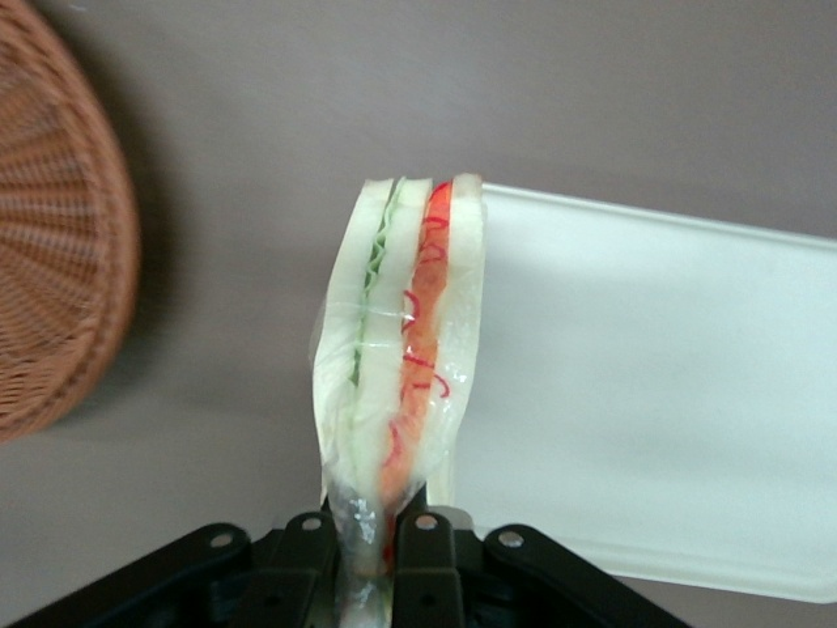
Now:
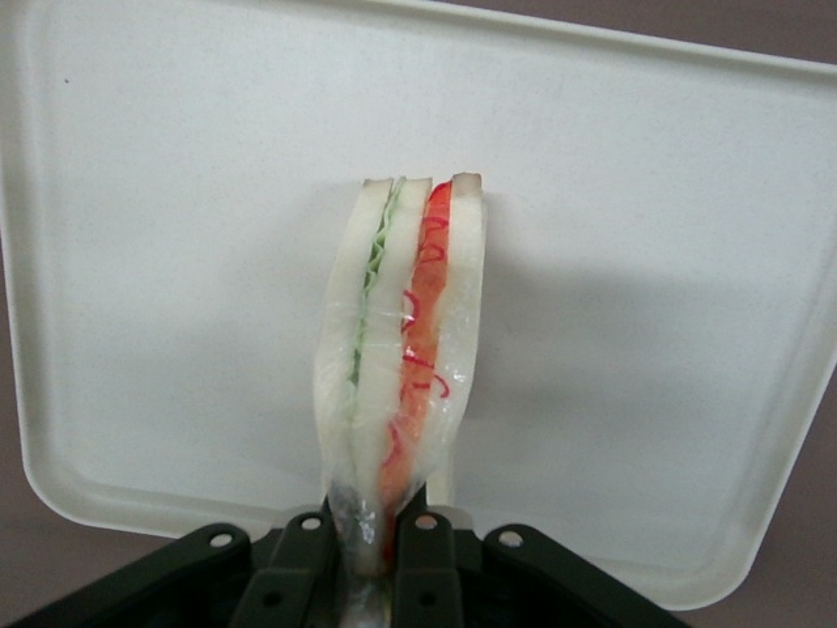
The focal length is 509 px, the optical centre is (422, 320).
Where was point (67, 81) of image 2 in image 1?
hidden
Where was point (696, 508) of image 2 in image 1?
out of view
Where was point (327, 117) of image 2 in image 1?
[619, 277]
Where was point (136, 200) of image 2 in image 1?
hidden
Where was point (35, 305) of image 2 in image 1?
hidden
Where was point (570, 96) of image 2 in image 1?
[780, 267]
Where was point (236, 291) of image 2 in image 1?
[537, 385]
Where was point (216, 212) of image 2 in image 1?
[533, 334]
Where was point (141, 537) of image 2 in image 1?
hidden
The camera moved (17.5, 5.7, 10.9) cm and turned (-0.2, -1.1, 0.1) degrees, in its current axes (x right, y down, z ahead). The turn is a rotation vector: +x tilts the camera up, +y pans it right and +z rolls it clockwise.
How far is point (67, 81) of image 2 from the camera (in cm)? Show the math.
Match in image 1: hidden, so can't triangulate
Depth: about 21.6 cm
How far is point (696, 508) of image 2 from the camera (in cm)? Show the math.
Match in image 1: out of view, so can't triangulate
Depth: about 26.3 cm
